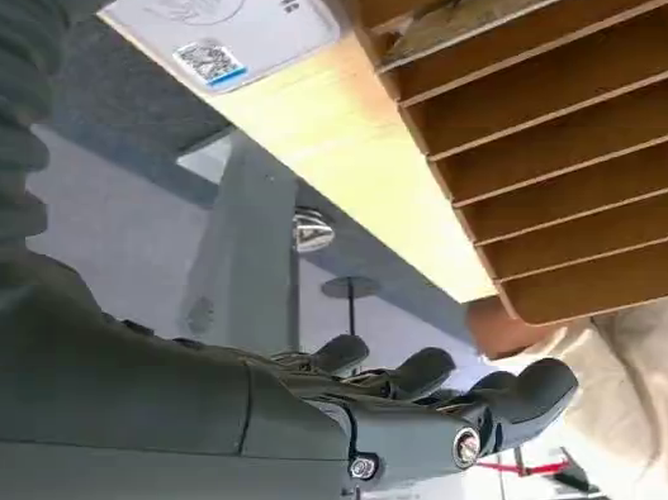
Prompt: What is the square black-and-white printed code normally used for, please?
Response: Scanning to get information

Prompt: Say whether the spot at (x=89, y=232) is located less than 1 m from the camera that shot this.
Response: No

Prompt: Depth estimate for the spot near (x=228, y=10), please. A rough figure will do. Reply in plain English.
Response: About 0.2 m.

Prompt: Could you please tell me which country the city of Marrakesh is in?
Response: Morocco

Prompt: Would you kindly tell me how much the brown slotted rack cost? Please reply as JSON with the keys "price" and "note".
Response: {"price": null, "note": "The photo doesn't show what the rack cost."}

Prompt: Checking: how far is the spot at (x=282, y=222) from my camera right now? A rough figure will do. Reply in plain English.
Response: Roughly 1.6 m from the viewpoint.

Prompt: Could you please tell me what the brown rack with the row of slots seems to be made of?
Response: Wood

